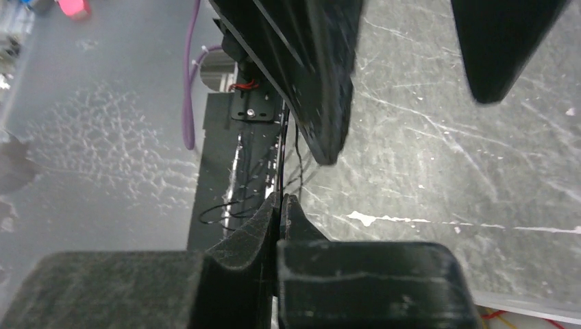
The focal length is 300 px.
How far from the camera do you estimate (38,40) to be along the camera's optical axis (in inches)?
21.92

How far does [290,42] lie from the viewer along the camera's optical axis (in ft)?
0.292

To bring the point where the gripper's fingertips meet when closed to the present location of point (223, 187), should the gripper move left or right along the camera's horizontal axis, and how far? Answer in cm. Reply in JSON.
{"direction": "left", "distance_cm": 10.2}

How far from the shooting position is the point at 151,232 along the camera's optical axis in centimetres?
43.6

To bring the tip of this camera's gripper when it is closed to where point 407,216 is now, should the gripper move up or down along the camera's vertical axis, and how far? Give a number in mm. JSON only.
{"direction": "down", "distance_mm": 58}

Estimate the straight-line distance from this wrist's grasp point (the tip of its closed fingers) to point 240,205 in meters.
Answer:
0.303

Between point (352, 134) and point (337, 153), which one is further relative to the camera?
point (352, 134)

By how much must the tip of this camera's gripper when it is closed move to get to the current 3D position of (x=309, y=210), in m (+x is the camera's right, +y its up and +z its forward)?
(0.025, -0.049, 0.283)

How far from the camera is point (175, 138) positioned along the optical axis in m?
0.476

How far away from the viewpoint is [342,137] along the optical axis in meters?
0.100

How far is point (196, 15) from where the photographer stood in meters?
0.535

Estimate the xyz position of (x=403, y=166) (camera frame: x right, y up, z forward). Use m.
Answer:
(0.160, -0.005, 0.442)

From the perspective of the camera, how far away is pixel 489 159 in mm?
436

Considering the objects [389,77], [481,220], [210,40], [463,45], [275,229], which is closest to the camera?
[275,229]

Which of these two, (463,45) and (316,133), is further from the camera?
(463,45)

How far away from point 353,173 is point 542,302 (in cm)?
29.1

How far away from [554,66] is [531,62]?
35 millimetres

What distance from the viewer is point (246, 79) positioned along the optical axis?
0.481m

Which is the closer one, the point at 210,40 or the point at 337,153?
the point at 337,153

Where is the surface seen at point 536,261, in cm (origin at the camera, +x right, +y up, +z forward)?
(32.1, -13.1, 39.3)

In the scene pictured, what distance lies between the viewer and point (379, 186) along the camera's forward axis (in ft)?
1.429

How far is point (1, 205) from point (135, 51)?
1.078 feet

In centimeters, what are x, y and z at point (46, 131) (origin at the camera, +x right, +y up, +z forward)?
(-42.2, 5.4, 49.8)

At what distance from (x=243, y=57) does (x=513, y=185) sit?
1.407ft

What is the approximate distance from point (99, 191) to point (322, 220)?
349 millimetres

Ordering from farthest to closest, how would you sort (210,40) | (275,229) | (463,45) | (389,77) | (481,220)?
(210,40), (389,77), (481,220), (463,45), (275,229)

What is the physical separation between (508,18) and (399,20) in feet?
1.468
